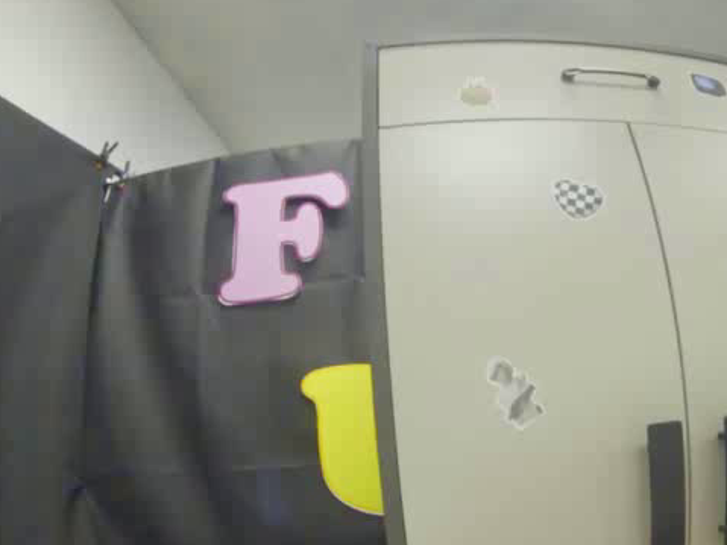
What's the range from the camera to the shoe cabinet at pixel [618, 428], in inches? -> Around 13.2 in
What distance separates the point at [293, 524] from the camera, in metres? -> Around 0.765 m
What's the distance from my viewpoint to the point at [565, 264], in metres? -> Around 0.389 m
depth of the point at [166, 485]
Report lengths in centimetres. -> Around 80.6 cm
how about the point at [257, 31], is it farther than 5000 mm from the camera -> Nope
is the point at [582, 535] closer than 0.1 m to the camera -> Nope
